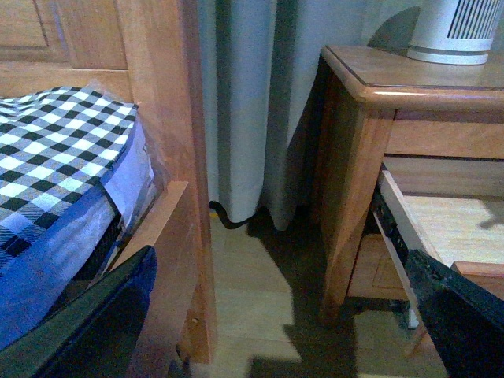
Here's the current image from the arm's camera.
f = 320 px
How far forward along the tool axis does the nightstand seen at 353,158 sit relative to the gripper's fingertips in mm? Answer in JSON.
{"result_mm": 331}

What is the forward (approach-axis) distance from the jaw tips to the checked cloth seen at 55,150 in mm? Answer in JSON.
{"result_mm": 150}

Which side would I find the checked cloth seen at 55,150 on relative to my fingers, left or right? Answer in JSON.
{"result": "left"}

